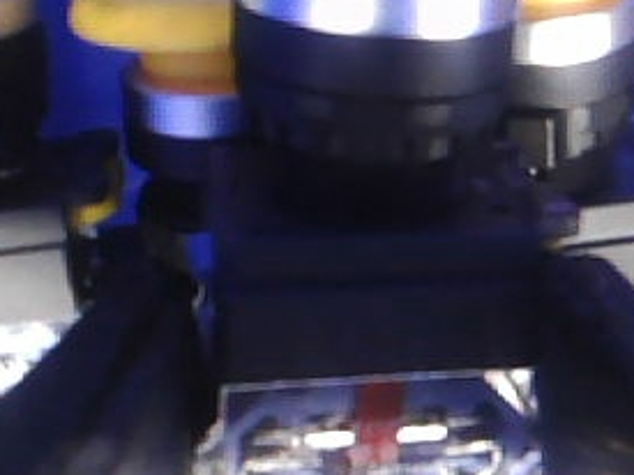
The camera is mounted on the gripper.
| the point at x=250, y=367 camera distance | 11 centimetres |
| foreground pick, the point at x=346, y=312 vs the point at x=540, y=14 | the point at x=346, y=312 |
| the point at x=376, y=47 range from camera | 10 centimetres |
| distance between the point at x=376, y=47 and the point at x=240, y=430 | 4 centimetres |
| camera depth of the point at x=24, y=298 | 14 centimetres |
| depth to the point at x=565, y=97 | 14 centimetres |
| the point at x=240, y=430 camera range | 11 centimetres |
